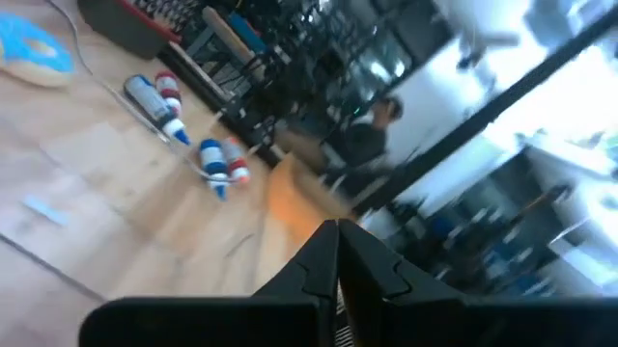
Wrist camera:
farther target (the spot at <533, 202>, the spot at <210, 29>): the spot at <533, 202>
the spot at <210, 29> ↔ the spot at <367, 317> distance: 220.6 cm
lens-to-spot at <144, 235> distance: 31.1 cm
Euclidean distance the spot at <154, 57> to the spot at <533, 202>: 300.8 cm
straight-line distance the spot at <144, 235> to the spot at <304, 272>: 29.8 cm
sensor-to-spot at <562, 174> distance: 252.8 cm
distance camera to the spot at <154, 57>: 62.7 cm
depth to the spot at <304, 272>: 6.7 cm
